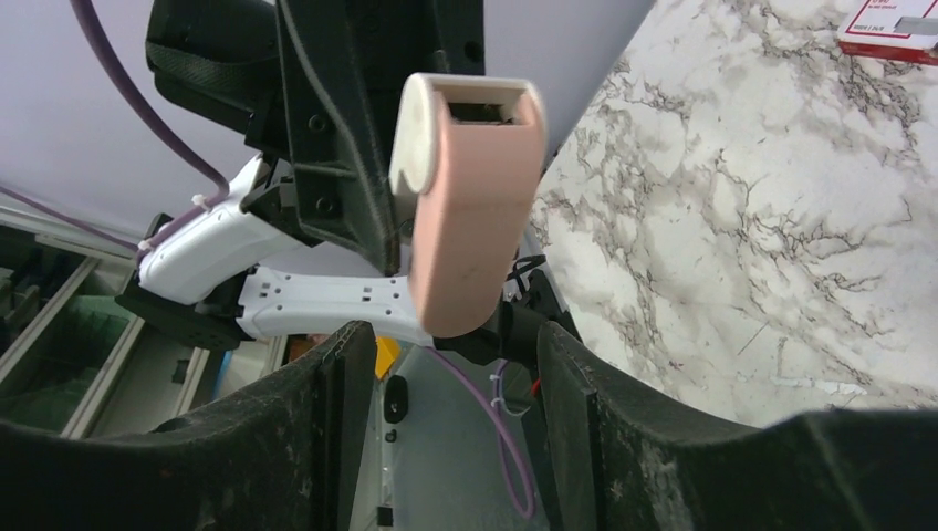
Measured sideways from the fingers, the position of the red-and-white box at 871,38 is 26.2 cm to the right.
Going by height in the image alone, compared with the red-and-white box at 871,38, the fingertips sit lower.
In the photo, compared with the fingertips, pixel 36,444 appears lower.
